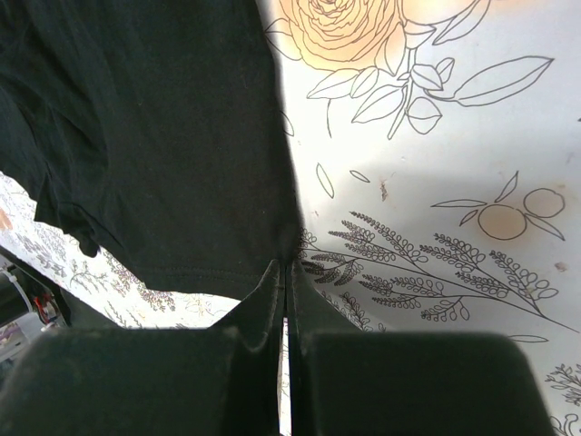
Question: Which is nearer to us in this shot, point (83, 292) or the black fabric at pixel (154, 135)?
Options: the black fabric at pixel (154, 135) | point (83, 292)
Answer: the black fabric at pixel (154, 135)

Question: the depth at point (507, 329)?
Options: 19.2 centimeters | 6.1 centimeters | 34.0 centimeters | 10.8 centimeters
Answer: 10.8 centimeters

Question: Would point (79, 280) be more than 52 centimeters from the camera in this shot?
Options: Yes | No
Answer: No

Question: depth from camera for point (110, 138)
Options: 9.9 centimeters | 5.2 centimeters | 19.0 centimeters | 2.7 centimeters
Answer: 19.0 centimeters

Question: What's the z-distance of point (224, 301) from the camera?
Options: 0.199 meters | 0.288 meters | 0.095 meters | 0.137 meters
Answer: 0.199 meters

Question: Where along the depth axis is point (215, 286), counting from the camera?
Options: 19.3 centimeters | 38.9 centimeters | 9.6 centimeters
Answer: 19.3 centimeters

